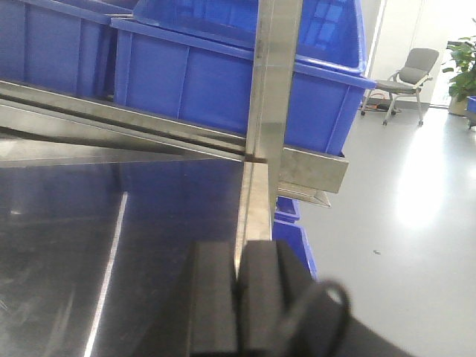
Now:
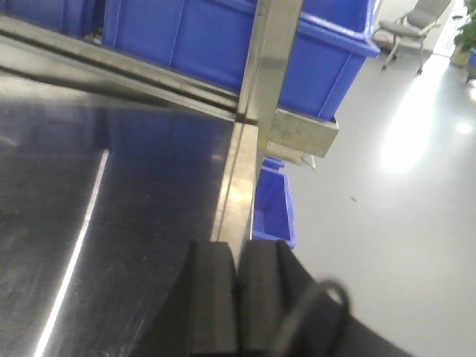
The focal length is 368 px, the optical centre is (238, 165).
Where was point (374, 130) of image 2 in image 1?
[386, 181]
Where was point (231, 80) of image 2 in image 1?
[237, 126]
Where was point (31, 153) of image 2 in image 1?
[47, 199]
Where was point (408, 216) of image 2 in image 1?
[437, 263]
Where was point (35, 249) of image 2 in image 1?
[51, 281]
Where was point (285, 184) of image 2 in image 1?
[302, 236]
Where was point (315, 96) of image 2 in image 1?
[320, 132]
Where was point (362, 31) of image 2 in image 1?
[357, 66]
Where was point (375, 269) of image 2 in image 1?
[413, 322]
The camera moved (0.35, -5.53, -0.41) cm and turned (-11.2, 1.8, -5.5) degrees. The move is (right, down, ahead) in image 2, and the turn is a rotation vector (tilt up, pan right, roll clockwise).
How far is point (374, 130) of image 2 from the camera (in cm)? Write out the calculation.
Same point in image 1: (386, 181)
Lens distortion: small
With the camera's turn undone = (386, 181) rotated by (11.2, -1.8, 5.5) degrees = (375, 123)
Disparity in y = 123 − 130 = -7 px, too small to triangulate
Estimated depth ≈ 258.6 cm
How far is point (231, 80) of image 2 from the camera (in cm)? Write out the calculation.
Same point in image 1: (237, 126)
Lens distortion: small
With the camera's turn undone = (237, 126) rotated by (11.2, -1.8, 5.5) degrees = (233, 50)
Disparity in y = 50 − 80 = -30 px
Pixels from centre = 50 − 165 = -115 px
Depth = (focal length × move down − pixels from centre × move ahead) ÷ disparity = (368 × (-5.53) − (-115) × (-0.41)) ÷ (-30) = (-2035.04 − 47.15) ÷ (-30) = -2082.19 ÷ (-30) = 69.4 cm
